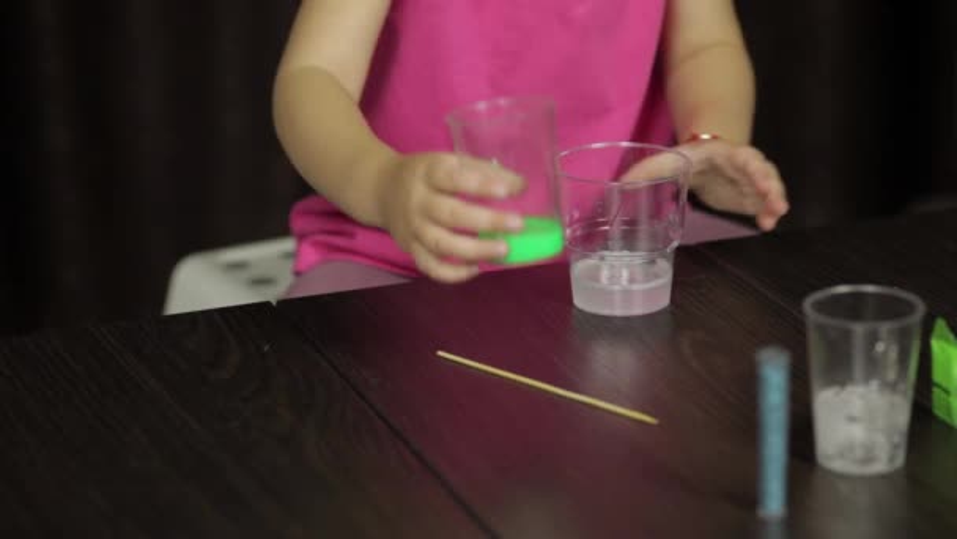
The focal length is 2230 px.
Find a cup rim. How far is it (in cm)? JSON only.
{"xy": [625, 145], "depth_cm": 134.0}
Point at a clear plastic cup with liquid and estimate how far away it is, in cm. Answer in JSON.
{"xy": [863, 375], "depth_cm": 108.2}
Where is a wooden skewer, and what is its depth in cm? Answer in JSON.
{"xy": [550, 388], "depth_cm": 118.1}
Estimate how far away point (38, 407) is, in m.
1.18
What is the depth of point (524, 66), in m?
1.59
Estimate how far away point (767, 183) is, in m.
1.36
